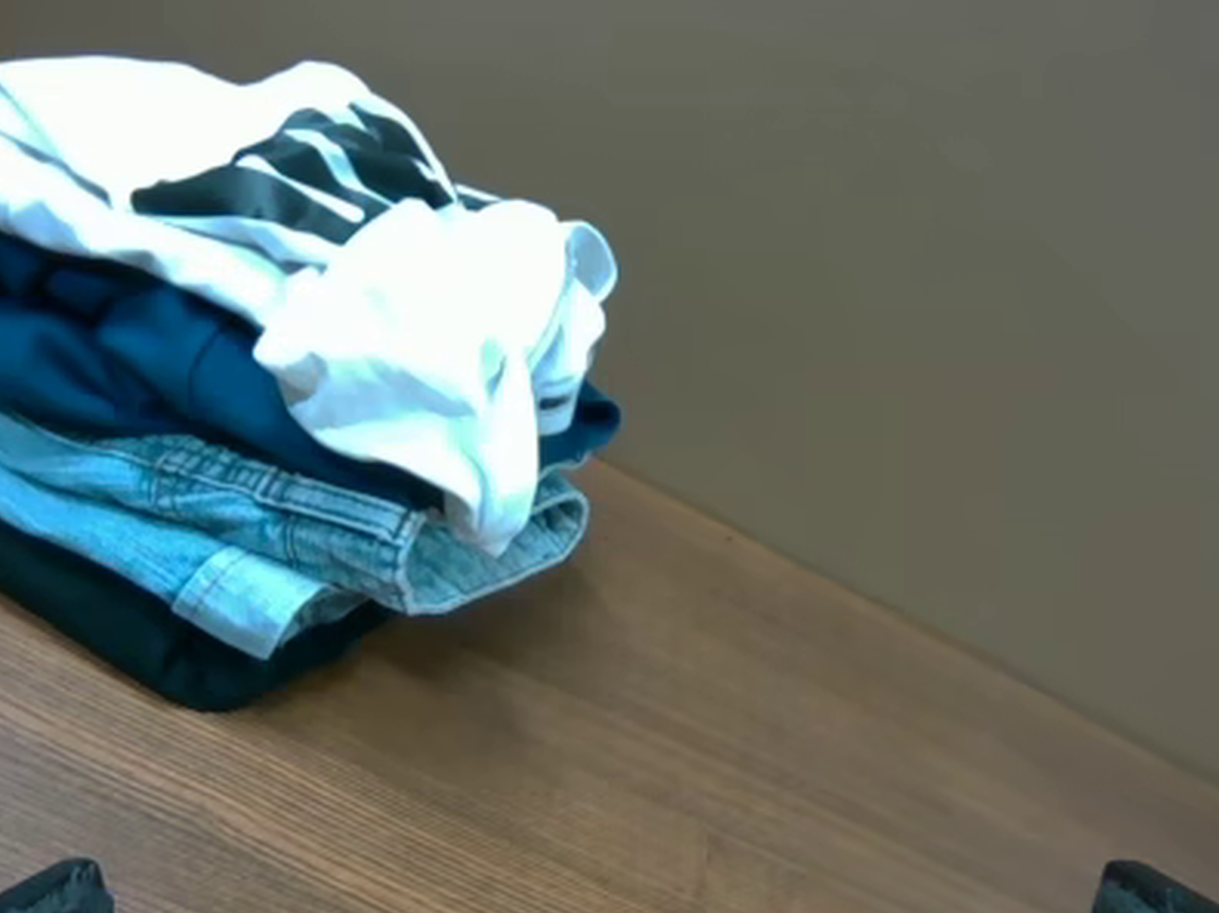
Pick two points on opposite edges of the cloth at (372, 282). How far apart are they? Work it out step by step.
Actual size ≈ 22.9 cm
Edges: (27, 62), (570, 409)
Apparent size = √((570 − 27)² + (409 − 62)²) = 644 px
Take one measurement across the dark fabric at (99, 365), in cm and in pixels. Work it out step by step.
Actual size ≈ 6.0 cm
Edges: (56, 426), (160, 281)
Apparent size = √((160 − 56)² + (426 − 281)²) = 178 px
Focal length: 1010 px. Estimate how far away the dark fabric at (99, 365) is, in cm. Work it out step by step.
Depth = focal length × actual size / apparent size = 1010 × 6.0 / 178 = 34.0 cm
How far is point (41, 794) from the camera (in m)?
0.269
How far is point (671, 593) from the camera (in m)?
0.529
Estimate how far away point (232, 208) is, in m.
0.318
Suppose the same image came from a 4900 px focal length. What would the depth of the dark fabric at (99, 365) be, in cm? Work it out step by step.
Depth = focal length × actual size / apparent size = 4900 × 6.0 / 178 = 165.2 cm
